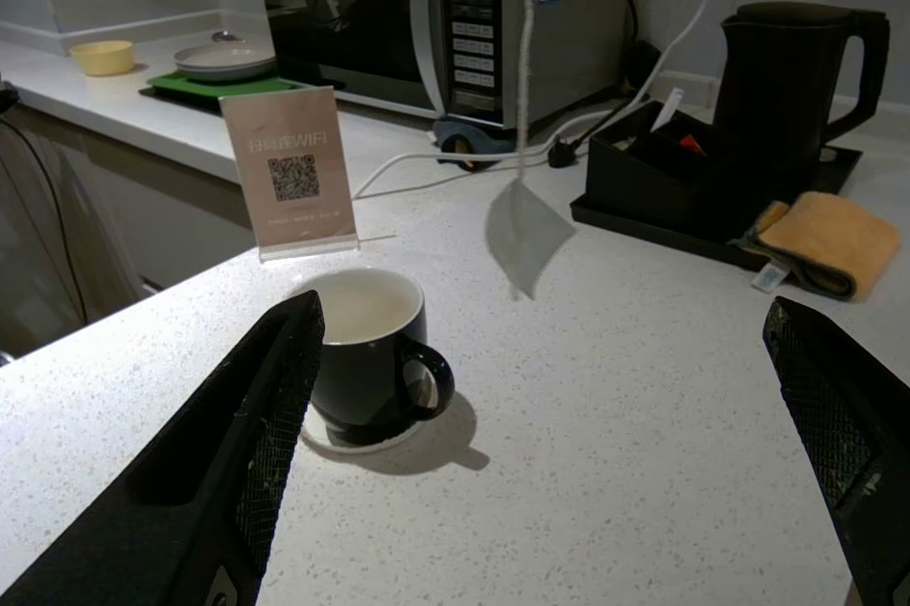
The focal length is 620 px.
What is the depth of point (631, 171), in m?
0.624
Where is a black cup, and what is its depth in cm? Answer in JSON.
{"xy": [376, 361], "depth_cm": 37.7}
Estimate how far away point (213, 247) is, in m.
1.070
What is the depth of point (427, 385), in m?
0.429
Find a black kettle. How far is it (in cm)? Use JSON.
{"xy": [785, 37], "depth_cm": 65.0}
